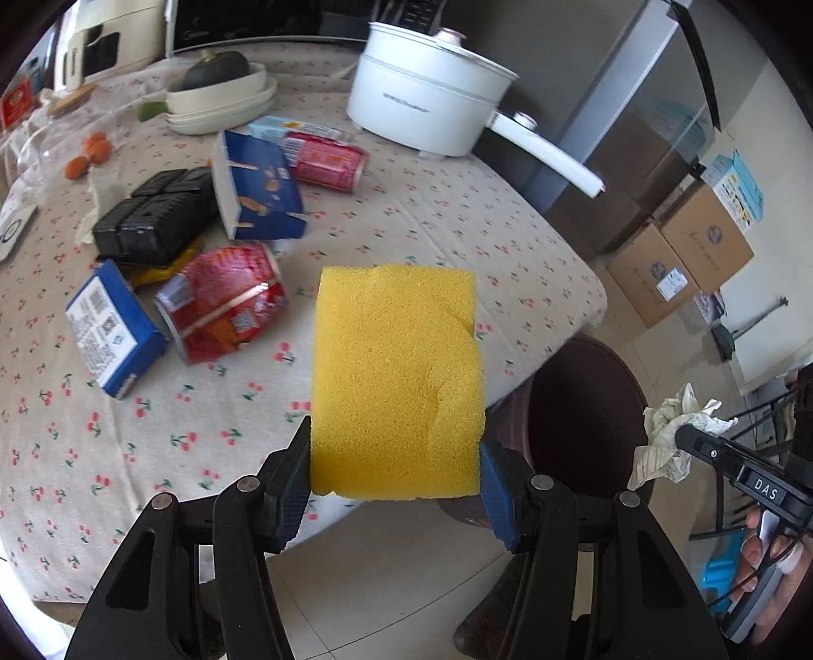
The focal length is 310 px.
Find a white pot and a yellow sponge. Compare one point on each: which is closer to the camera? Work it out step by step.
White pot: pixel (421, 92), depth ≈ 29.7 cm
Yellow sponge: pixel (399, 399), depth ≈ 10.0 cm
Comparison: 10.0 < 29.7
Answer: yellow sponge
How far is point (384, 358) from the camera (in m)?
0.103
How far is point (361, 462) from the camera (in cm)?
9.5
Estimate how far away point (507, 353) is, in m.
0.237
